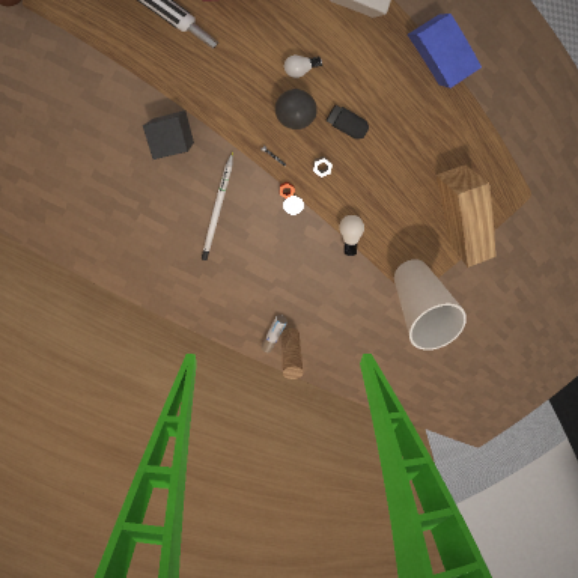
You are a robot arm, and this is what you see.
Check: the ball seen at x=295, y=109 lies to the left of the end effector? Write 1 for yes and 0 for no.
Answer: 0
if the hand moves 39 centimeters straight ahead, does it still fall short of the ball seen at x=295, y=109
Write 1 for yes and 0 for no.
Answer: 0
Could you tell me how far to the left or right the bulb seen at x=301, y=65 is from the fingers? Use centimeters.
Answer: 4.1 centimeters to the right
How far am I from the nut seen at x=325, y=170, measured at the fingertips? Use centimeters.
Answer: 31.3 centimeters
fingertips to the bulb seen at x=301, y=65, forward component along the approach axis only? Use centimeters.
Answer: 28.9 centimeters
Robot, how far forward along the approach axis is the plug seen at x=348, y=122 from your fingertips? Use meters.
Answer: 0.296 meters
